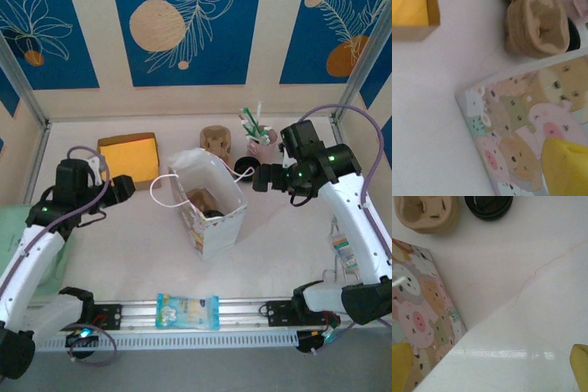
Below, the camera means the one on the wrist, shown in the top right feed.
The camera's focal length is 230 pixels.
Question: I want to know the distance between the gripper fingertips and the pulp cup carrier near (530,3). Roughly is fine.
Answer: 35 cm

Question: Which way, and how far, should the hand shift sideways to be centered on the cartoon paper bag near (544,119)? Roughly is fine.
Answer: 8 cm to the right

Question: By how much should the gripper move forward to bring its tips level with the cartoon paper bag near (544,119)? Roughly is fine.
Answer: 10 cm

